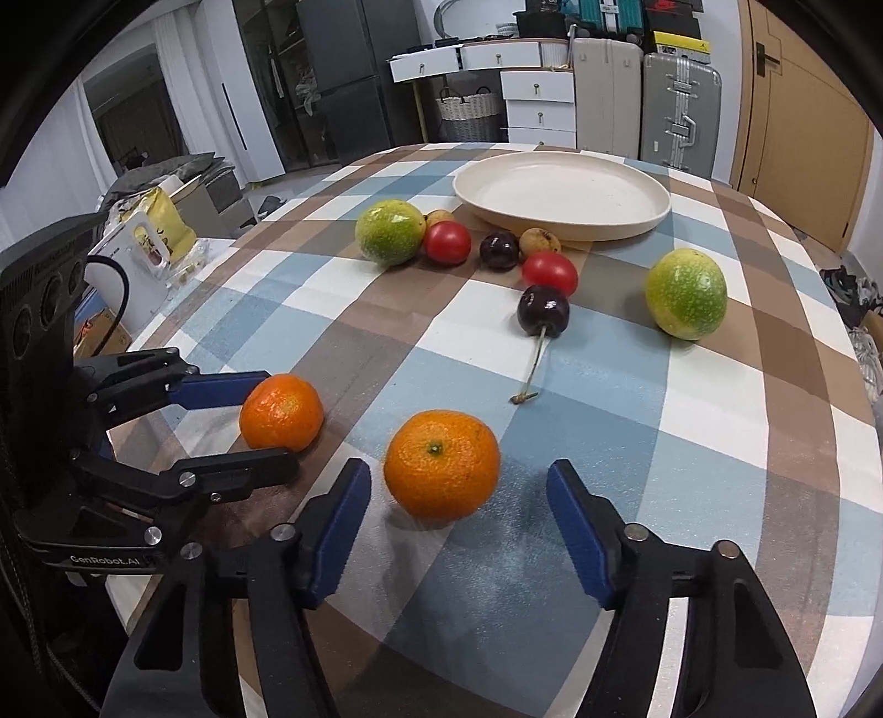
Considering only the vertical axis of the image, is the plate at (584, 198) down or up from the orange at (442, 457)?
Answer:
Up
Keeping the plate at (584, 198) where it is, which way must the orange at (442, 457) be moved to reach it, right or left?
Answer:
Right
Is the width of the orange at (442, 457) too great for fingers that open to 5 cm? Answer yes or no.
Answer:
No
Suppose the orange at (442, 457) doesn't move. Would the plate at (584, 198) have to travel farther from the camera or closer to the camera to reach it?
Answer:
Closer
